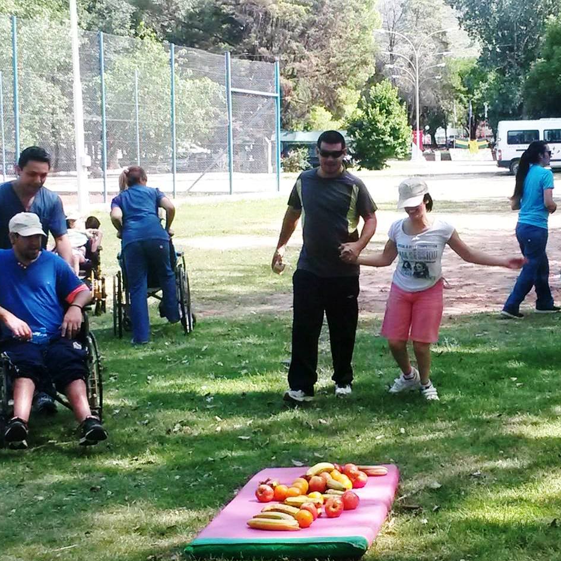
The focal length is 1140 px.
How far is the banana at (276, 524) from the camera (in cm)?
513.3
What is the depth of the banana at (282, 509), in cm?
534.0
